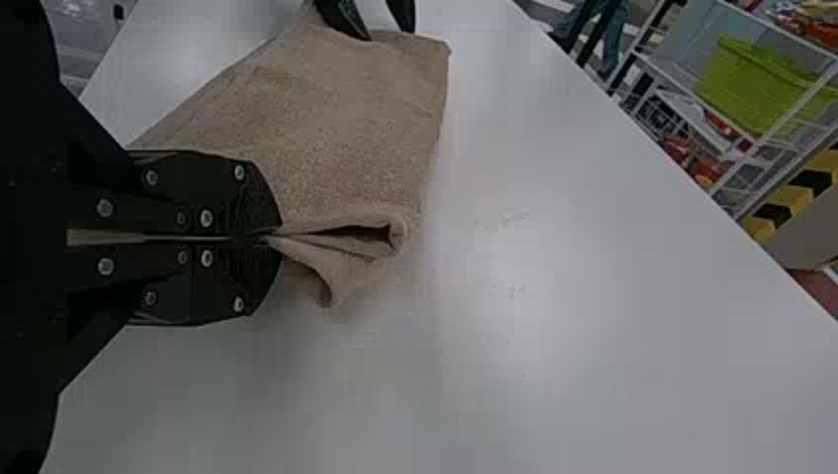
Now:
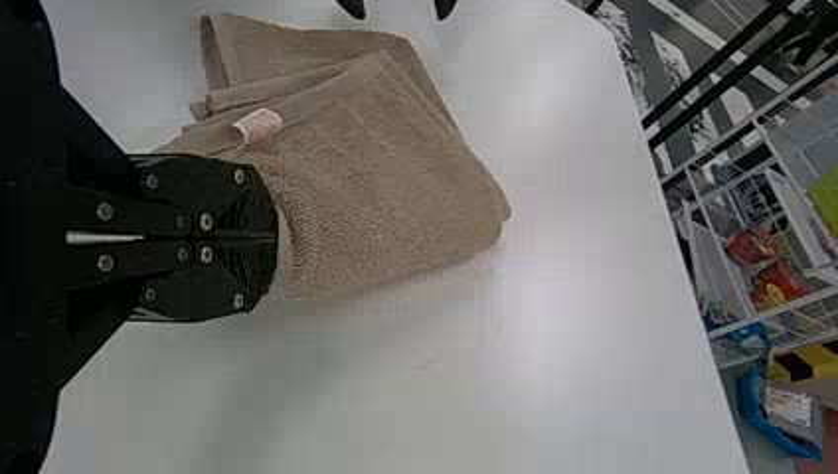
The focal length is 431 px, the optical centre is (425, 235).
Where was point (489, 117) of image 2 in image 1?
[464, 68]
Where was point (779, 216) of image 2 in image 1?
[682, 123]
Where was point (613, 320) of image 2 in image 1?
[621, 173]
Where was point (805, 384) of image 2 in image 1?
hidden
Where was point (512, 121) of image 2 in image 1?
[481, 67]
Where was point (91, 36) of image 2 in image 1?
[170, 65]
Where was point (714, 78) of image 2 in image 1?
[582, 37]
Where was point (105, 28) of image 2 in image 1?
[175, 58]
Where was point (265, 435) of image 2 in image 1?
[452, 271]
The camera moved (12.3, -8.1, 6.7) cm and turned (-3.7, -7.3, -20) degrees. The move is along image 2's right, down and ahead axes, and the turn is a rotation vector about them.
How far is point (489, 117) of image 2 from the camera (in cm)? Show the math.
Match in image 1: (464, 68)
Lens distortion: small
Corrected for the turn = (464, 68) rotated by (3.7, 7.3, 20) degrees = (585, 65)
Shift in x = 585 - 489 = 96 px
Pixels from centre = 585 - 425 = 160 px
Depth = (focal length × move right - pixels from centre × move ahead) / shift = (431 × 12.3 - 160 × 6.7) / 96 = (5301.3 - 1072) / 96 = 4229.3 / 96 = 44.1 cm
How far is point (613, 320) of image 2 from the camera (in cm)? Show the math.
Match in image 1: (621, 173)
Lens distortion: small
Corrected for the turn = (621, 173) rotated by (3.7, 7.3, 20) degrees = (708, 226)
Shift in x = 708 - 613 = 95 px
Pixels from centre = 708 - 425 = 283 px
Depth = (focal length × move right - pixels from centre × move ahead) / shift = (431 × 12.3 - 283 × 6.7) / 95 = (5301.3 - 1896.1) / 95 = 3405.2 / 95 = 35.8 cm
